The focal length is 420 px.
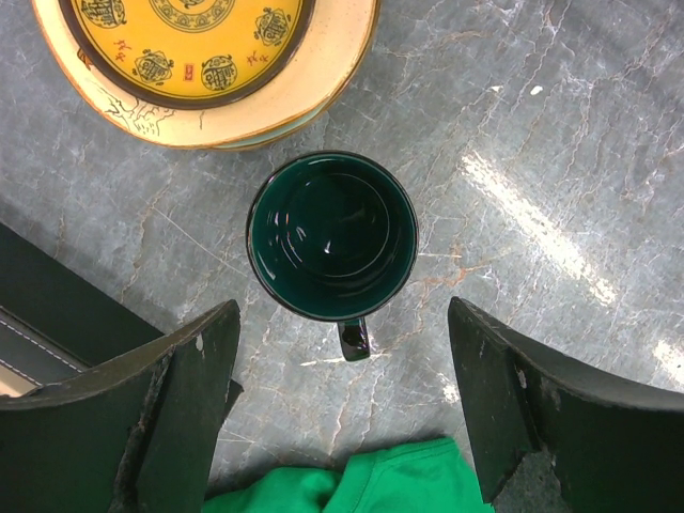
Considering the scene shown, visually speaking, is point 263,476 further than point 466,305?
Yes

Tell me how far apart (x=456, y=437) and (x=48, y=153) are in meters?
0.37

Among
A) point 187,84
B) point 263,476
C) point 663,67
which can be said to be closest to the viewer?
point 187,84

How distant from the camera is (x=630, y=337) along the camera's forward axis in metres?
0.31

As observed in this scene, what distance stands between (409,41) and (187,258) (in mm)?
215

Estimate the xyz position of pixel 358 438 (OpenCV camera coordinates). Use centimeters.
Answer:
(0.8, 14.1, 32.5)

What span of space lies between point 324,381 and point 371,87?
0.21 metres

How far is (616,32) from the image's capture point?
274 mm

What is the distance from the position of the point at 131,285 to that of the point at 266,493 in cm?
18.0

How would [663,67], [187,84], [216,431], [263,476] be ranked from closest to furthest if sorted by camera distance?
[216,431] < [187,84] < [663,67] < [263,476]

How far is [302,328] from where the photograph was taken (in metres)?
0.31

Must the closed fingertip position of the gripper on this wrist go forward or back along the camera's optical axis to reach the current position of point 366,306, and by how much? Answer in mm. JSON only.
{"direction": "forward", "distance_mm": 74}

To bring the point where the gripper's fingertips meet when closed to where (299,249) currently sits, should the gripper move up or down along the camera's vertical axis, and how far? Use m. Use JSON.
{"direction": "up", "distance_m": 0.025}

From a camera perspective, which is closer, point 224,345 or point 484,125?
point 224,345

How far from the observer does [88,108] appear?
0.29m

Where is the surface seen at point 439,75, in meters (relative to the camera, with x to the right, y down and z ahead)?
(0.062, -0.123, 0.280)

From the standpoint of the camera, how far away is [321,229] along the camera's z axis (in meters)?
0.29

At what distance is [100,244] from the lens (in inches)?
11.93

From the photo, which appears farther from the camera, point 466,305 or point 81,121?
point 81,121

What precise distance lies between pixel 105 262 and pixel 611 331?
37.7cm

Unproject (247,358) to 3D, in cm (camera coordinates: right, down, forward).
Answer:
(-7.6, 7.6, 31.6)

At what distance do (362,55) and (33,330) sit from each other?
251 mm

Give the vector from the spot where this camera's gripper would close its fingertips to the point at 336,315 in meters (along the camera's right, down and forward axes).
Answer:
(-0.005, 0.012, 0.072)

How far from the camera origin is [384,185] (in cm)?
22.4

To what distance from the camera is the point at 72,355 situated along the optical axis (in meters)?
0.24

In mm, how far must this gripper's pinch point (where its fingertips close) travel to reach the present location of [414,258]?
75

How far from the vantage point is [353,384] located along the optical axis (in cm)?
31.8
